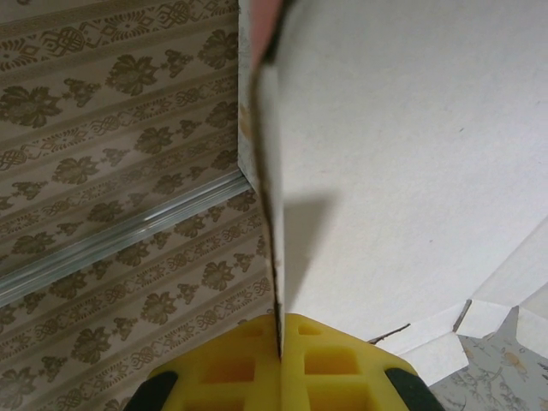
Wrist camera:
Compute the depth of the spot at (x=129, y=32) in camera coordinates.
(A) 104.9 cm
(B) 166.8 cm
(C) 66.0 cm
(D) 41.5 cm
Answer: (D) 41.5 cm
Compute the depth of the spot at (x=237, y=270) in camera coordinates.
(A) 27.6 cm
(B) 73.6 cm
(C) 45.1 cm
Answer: (B) 73.6 cm
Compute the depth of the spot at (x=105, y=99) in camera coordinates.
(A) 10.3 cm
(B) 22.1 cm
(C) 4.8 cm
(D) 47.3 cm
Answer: (D) 47.3 cm
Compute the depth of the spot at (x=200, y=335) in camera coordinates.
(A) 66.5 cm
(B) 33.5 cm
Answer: (A) 66.5 cm
